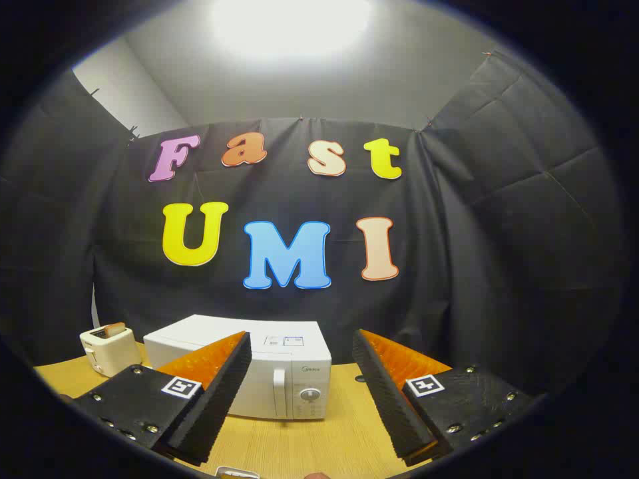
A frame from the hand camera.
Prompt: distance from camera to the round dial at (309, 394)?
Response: 12.1 in, roughly.

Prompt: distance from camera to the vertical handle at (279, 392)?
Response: 11.6 in, roughly.

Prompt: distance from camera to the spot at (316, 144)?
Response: 38.6 in, roughly.

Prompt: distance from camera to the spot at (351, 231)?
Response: 34.4 in, roughly.

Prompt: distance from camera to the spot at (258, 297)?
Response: 30.6 in, roughly.

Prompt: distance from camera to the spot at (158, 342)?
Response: 11.4 in, roughly.

